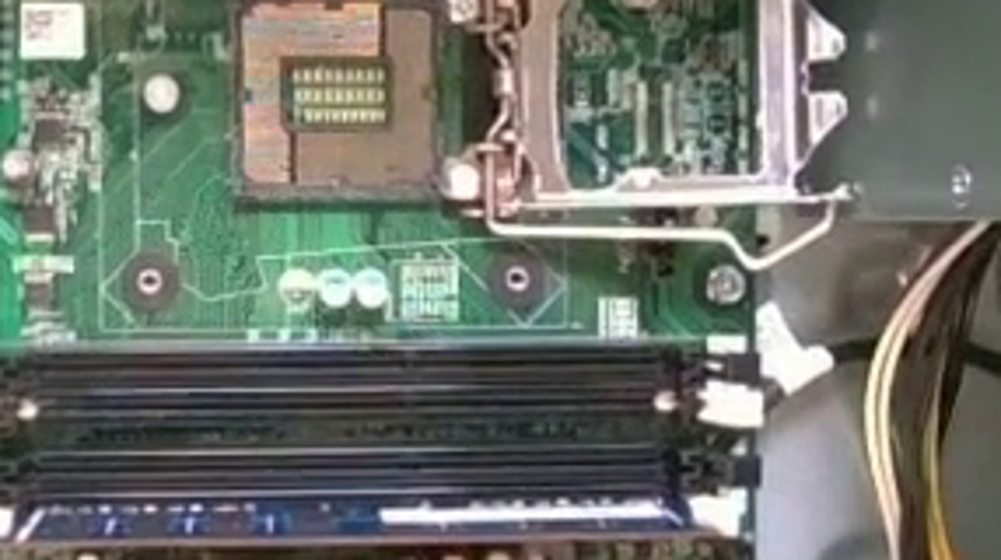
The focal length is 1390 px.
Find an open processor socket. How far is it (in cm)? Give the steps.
Location: (337, 89)
Opposite edges: (239, 99), (435, 99)
Apparent span = 435 − 239 = 196 px
Actual span ≈ 4.0 cm
Depth = focal length × actual span ÷ apparent span = 1390 × 4.0 ÷ 196 = 28.4 cm
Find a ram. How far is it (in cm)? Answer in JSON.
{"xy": [355, 512], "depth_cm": 26.9}
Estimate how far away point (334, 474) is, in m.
0.28
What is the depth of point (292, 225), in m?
0.28
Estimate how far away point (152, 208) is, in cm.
28.3
